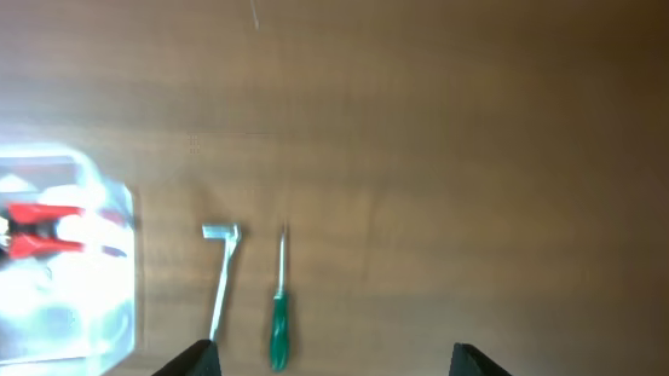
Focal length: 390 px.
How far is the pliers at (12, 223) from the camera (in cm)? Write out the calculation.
True span ≈ 5.3 cm
Opposite edges: (9, 205), (20, 258)
Apparent span = √((20 - 9)² + (258 - 205)²) = 54 px
Depth = focal length · true span / apparent span = 390 · 5.3 / 54 = 38.3 cm
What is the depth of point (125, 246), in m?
0.378
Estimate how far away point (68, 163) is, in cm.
38.2
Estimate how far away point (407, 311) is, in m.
0.390
